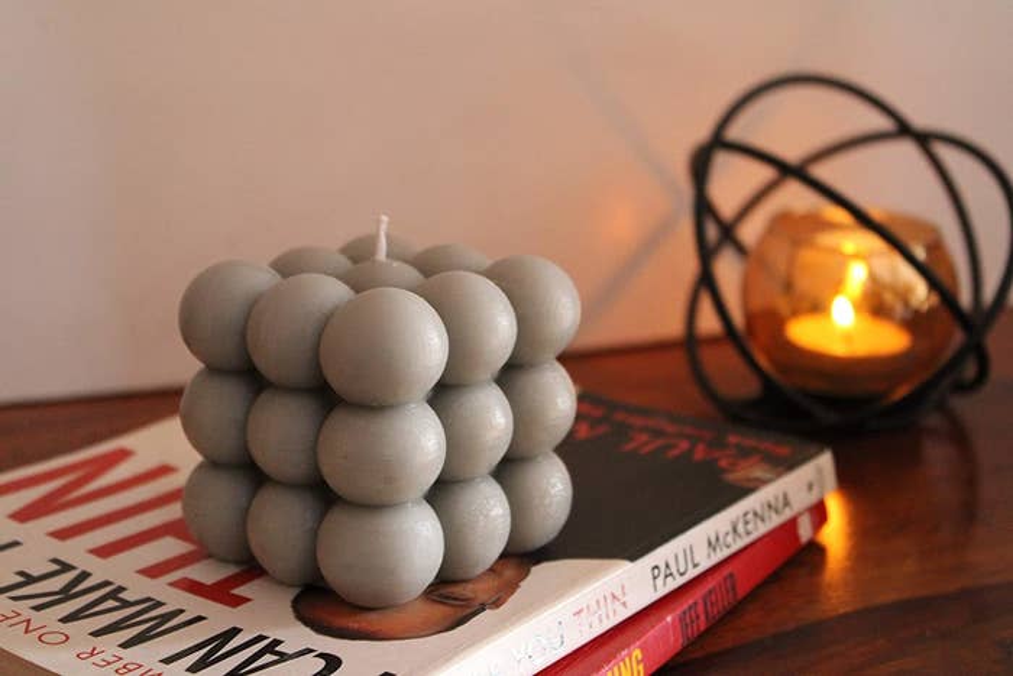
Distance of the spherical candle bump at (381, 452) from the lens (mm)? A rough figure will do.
approximately 369 mm
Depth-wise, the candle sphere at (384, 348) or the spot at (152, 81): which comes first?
the candle sphere at (384, 348)
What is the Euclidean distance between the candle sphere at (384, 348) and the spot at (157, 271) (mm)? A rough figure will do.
approximately 186 mm
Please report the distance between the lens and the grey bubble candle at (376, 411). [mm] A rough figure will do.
approximately 372 mm
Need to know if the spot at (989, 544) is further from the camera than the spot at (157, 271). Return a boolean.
false
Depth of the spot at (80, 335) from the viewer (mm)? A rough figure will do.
approximately 529 mm
